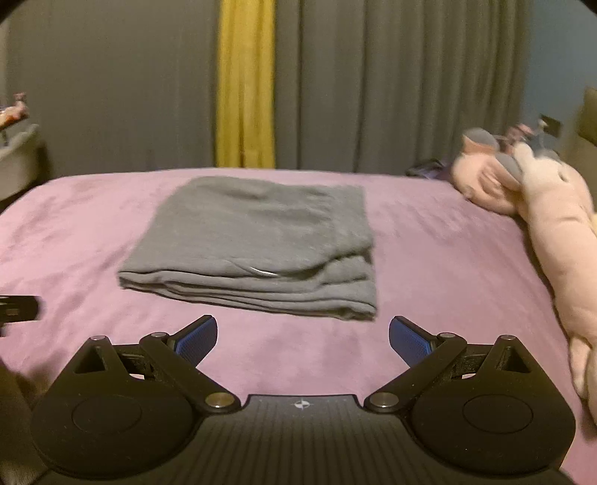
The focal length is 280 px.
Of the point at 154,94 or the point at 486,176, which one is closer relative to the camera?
the point at 486,176

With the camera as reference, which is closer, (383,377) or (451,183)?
(383,377)

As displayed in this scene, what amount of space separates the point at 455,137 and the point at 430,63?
1.446 ft

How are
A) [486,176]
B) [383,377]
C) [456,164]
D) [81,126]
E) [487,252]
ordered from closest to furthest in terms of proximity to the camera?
[383,377] < [487,252] < [486,176] < [456,164] < [81,126]

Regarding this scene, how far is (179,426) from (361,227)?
0.321m

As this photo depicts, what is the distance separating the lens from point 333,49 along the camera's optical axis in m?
1.031

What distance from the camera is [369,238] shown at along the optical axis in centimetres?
32.9

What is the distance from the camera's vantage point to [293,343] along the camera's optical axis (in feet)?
0.961

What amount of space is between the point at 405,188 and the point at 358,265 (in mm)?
411

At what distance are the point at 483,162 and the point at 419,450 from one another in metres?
0.754

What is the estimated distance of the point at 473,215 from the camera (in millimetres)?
548

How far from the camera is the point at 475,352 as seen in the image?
0.256 feet

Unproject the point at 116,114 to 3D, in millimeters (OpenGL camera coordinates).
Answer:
(-978, 736, -1078)

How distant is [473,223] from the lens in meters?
0.520

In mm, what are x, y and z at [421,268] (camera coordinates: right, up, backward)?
(185, -21, -404)

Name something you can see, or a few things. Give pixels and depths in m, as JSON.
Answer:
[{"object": "bedspread", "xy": [448, 269], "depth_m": 0.405}]

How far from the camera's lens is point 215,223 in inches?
15.65

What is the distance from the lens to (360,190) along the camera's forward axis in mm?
399
